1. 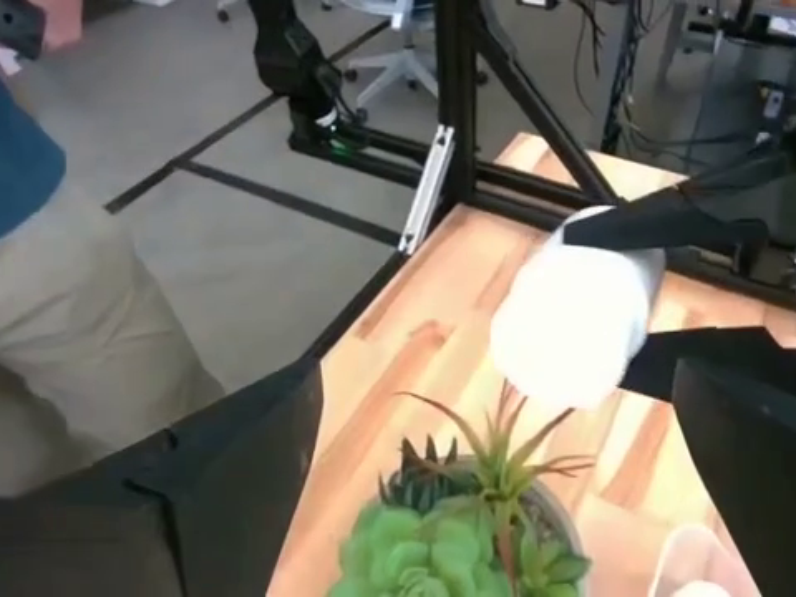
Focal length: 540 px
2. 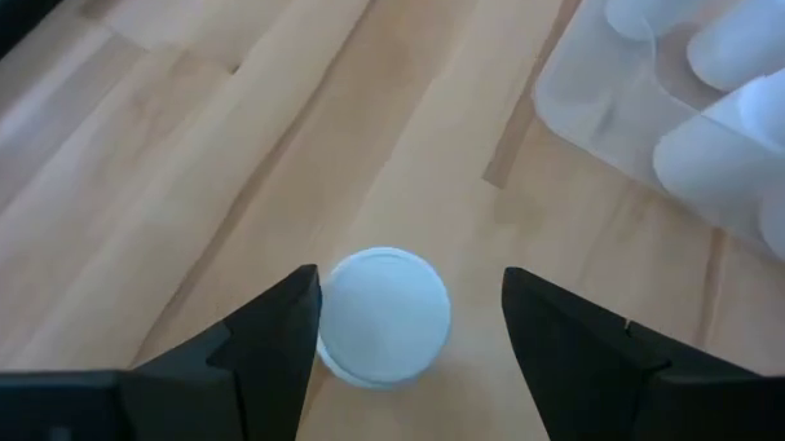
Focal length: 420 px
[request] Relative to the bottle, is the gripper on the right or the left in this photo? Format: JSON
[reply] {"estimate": "left"}
